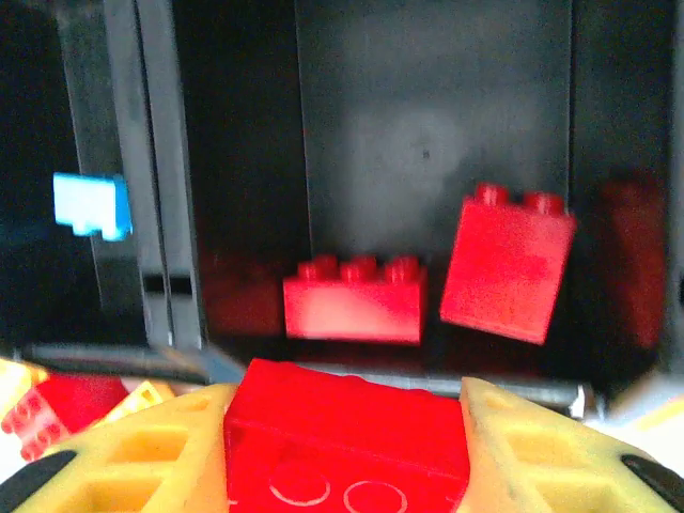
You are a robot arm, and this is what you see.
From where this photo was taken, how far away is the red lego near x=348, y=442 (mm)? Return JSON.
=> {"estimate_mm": 74}
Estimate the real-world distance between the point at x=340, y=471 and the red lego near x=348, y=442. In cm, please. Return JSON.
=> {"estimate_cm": 0.7}
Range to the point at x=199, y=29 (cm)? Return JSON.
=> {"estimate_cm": 10.8}
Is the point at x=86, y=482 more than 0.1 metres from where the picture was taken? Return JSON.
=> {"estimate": false}
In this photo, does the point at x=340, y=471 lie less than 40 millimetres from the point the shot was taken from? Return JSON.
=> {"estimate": false}
